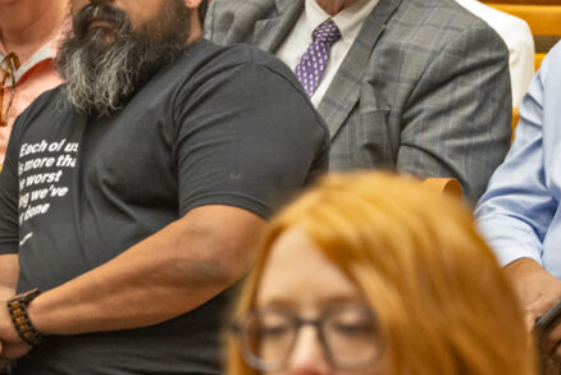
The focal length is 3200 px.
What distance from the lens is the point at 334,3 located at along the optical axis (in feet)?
21.2

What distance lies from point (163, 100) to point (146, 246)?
0.42 m

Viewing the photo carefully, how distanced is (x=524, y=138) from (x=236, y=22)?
1114mm

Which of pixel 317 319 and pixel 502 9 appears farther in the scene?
pixel 502 9

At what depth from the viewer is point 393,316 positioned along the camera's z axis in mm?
1943

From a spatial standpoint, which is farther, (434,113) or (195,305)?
(434,113)

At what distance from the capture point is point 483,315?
2010mm

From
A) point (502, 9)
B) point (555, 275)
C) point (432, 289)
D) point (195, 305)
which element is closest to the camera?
point (432, 289)

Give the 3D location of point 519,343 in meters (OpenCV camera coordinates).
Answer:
(0.15, 0.10, 2.06)

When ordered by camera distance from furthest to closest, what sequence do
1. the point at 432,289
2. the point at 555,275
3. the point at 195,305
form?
1. the point at 555,275
2. the point at 195,305
3. the point at 432,289

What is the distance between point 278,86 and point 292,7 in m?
1.77

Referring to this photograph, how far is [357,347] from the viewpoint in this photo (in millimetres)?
1985

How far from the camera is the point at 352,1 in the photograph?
644 centimetres

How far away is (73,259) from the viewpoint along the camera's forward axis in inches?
191

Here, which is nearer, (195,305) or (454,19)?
(195,305)

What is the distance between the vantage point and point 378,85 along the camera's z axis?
19.6 feet

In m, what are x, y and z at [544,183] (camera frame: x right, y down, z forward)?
(0.47, -0.01, 5.72)

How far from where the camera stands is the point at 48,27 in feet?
22.8

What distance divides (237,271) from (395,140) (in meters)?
1.34

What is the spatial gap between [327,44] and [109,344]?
1.77 metres

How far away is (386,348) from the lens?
1.97 m

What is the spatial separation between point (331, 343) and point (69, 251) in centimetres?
291

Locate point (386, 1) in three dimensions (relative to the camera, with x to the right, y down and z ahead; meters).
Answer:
(0.21, -0.36, 6.28)
